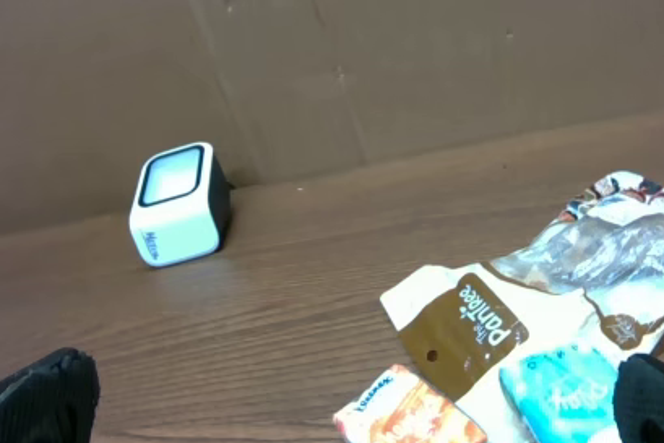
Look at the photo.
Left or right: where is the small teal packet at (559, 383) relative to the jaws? right
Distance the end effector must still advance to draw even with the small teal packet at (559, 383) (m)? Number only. 0.118
